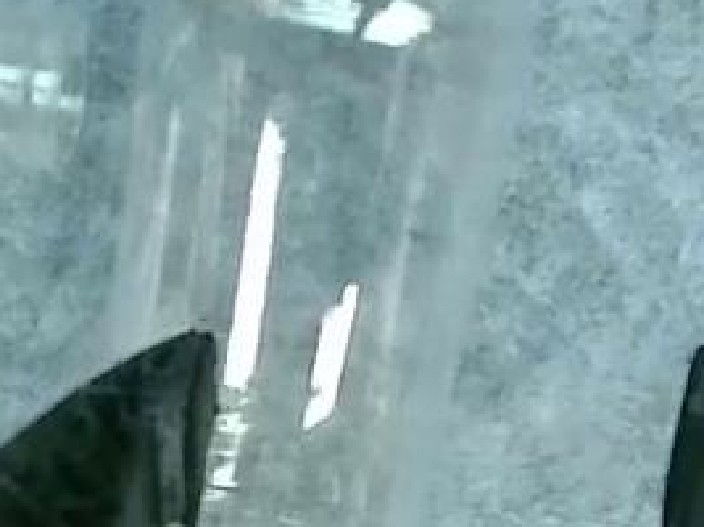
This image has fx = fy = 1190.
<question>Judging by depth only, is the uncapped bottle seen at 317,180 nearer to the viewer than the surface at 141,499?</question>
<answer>No</answer>
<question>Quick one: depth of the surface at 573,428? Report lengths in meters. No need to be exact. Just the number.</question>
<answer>0.17</answer>
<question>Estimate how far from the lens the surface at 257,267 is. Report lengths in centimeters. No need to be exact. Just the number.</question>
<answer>16</answer>
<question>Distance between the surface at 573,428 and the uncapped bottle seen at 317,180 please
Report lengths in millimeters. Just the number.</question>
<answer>52</answer>
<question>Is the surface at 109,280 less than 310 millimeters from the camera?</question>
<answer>Yes</answer>
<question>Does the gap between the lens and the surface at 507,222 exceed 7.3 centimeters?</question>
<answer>Yes</answer>
